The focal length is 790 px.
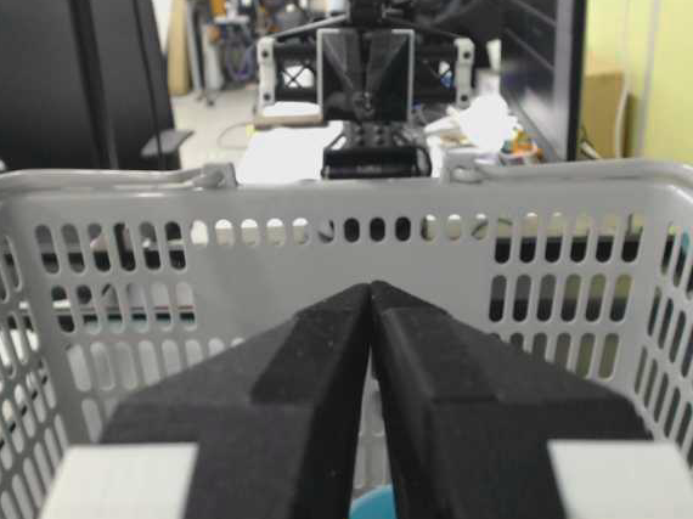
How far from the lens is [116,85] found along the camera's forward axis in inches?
61.09

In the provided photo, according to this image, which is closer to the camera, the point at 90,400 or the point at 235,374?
the point at 235,374

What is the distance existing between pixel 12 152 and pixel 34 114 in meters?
0.090

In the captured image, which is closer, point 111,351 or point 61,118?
point 111,351

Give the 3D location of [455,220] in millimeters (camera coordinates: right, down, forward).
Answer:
(57, -20, 412)

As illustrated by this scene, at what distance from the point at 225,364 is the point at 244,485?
2.5 centimetres

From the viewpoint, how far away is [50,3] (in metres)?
1.540

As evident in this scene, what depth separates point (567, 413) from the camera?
0.082 metres

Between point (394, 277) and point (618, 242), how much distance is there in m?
0.120

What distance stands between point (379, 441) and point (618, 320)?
167 mm

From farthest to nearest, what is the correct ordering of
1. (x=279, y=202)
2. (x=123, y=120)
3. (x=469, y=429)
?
(x=123, y=120)
(x=279, y=202)
(x=469, y=429)

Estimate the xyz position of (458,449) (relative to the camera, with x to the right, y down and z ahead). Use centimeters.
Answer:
(1.1, 1.9, 7.9)

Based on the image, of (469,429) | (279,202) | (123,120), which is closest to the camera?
(469,429)

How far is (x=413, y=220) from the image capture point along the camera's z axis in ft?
1.358

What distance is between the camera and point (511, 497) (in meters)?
0.077

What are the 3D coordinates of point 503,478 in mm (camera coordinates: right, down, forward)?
(15, 22, 77)

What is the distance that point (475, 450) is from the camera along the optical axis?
0.079 meters

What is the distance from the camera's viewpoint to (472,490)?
0.251 ft

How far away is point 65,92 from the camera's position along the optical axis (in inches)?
61.46

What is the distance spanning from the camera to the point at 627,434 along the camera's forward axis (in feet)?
0.263

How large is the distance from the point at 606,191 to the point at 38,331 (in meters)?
0.310

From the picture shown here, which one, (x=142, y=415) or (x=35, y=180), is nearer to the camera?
(x=142, y=415)

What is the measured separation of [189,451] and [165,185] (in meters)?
0.351
